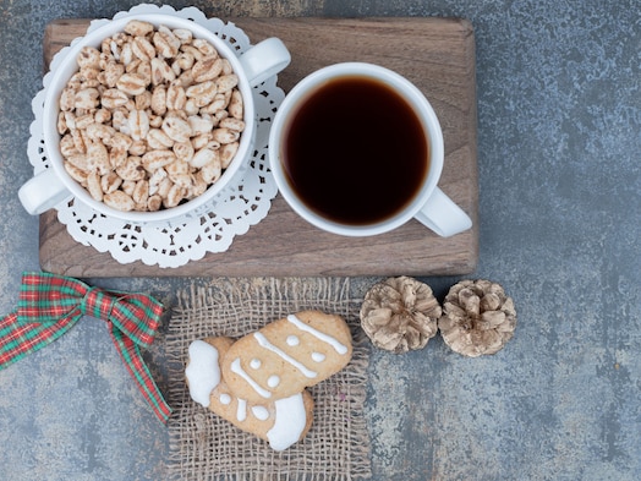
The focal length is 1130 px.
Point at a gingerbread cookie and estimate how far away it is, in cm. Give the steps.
Location: (286, 356)
Opposite edges: (225, 381), (350, 332)
Span in the image = sqrt((350 - 225)^2 + (381 - 332)^2) = 134 px
Physical span ≈ 7.8 cm
Depth = focal length * physical span / span in the image = 1130 * 7.8 / 134 = 65.8 cm
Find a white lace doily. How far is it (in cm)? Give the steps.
Location: (193, 230)
Opposite edges: (110, 252), (274, 76)
Span in the image = sqrt((274 - 110)^2 + (252 - 76)^2) = 241 px
Physical span ≈ 13.6 cm
Depth = focal length * physical span / span in the image = 1130 * 13.6 / 241 = 63.8 cm
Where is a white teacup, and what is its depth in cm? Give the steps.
Location: (190, 209)
Opposite edges: (18, 192), (288, 53)
Span in the image = sqrt((288 - 18)^2 + (192 - 53)^2) = 304 px
Physical span ≈ 15.5 cm
Depth = focal length * physical span / span in the image = 1130 * 15.5 / 304 = 57.6 cm
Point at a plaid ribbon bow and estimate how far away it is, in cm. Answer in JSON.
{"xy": [59, 316], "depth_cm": 67.7}
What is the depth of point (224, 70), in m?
0.579
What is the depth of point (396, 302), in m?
0.656
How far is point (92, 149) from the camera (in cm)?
57.6
